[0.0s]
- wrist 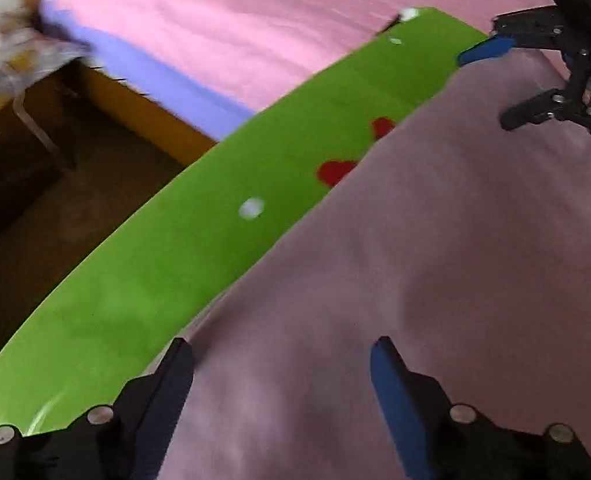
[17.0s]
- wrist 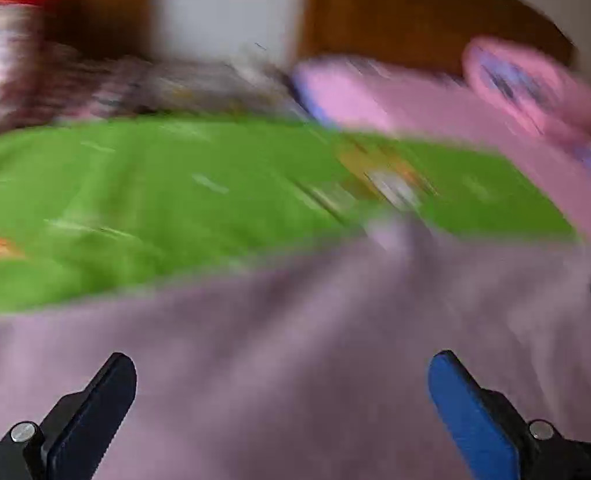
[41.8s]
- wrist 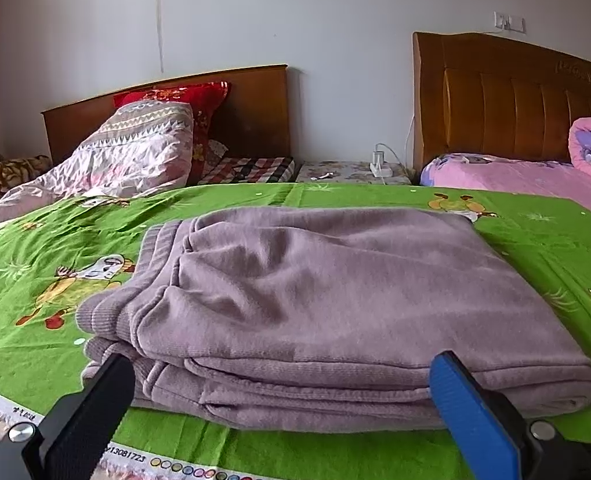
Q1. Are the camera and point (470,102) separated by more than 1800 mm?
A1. no

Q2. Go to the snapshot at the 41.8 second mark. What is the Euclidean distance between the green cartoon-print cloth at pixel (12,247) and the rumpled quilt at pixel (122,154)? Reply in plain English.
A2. Roughly 1002 mm in a straight line.

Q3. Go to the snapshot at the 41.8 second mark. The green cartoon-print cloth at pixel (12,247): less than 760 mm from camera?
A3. yes

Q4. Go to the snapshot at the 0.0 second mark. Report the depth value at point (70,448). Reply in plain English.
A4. It's about 56 mm away.

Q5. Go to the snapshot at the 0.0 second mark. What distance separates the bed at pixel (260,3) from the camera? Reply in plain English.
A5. Roughly 475 mm from the viewpoint.

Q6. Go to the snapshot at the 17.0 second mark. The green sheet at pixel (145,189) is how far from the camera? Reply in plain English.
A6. I'd estimate 307 mm.

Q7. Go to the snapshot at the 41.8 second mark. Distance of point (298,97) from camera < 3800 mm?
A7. yes

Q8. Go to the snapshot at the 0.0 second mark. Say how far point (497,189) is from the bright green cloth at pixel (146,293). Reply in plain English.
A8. roughly 191 mm

